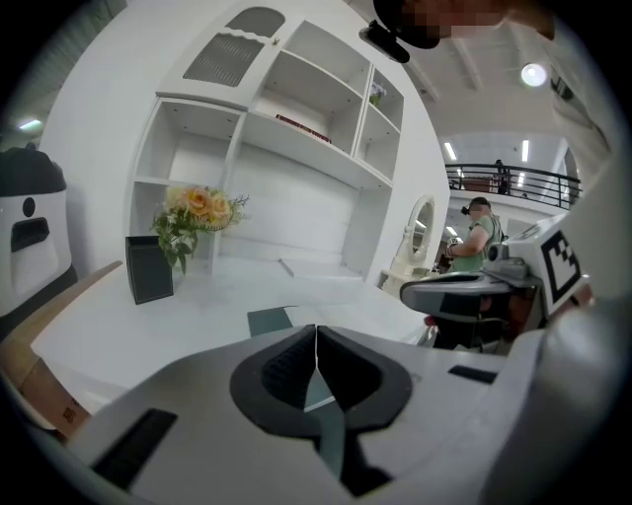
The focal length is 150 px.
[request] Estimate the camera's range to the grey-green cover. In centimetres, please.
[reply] It's 29.6 cm away.
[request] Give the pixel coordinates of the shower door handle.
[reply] I don't see any shower door handle in this image.
